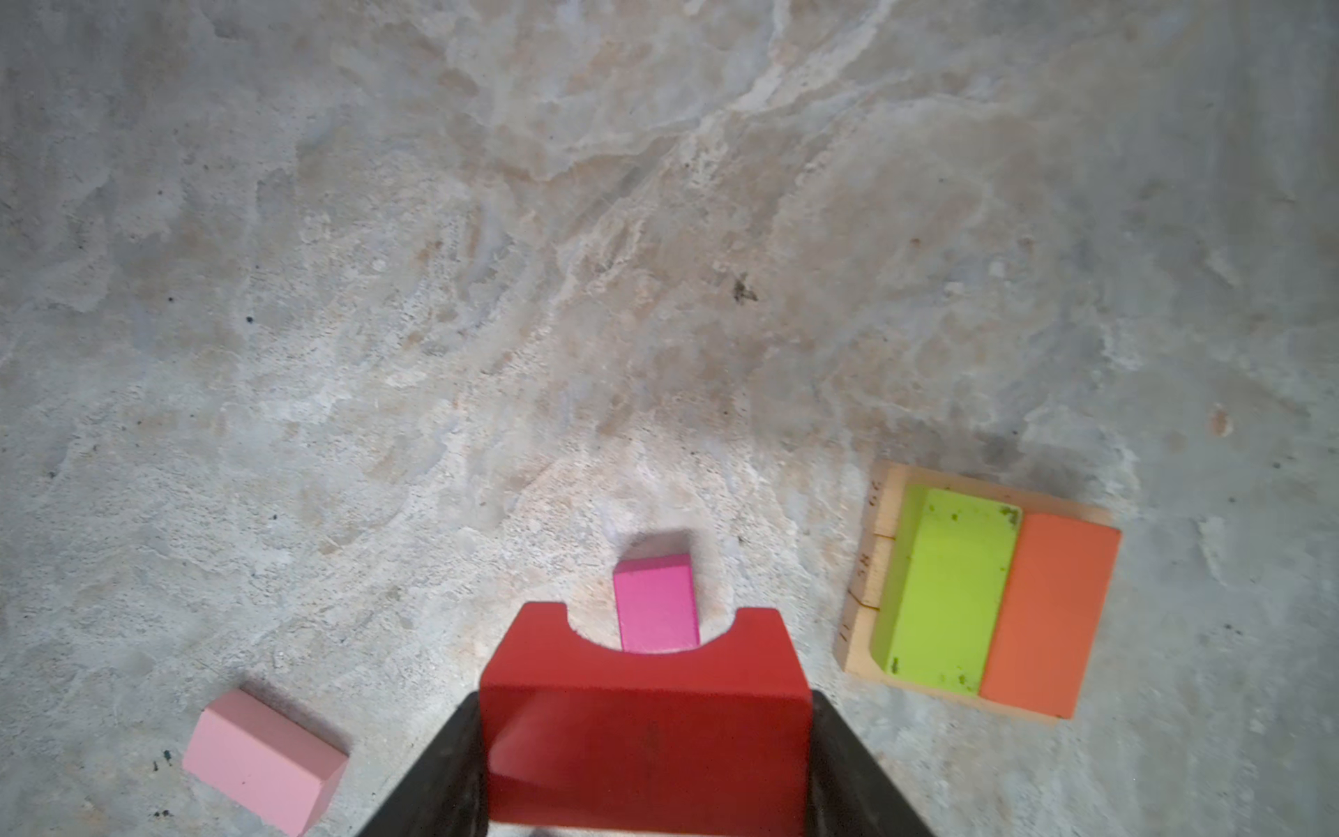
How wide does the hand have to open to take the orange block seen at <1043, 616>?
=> 2.9 cm
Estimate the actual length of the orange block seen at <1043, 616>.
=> 5.9 cm
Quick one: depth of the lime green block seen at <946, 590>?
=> 15.1 cm
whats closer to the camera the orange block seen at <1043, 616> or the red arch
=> The red arch
